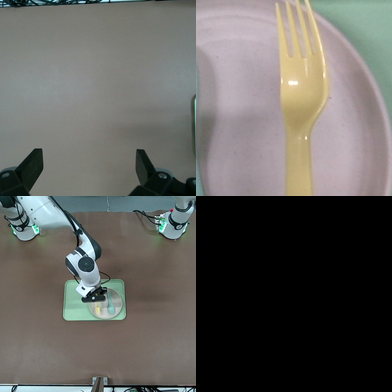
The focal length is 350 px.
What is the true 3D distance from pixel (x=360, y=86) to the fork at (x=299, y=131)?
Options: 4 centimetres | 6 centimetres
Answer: 6 centimetres
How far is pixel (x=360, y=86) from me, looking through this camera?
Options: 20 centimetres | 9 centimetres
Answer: 20 centimetres
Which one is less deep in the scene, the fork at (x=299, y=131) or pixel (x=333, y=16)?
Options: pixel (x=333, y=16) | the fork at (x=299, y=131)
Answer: the fork at (x=299, y=131)
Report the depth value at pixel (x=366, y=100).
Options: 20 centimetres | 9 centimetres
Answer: 20 centimetres
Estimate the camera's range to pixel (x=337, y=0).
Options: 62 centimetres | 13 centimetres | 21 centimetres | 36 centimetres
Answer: 21 centimetres
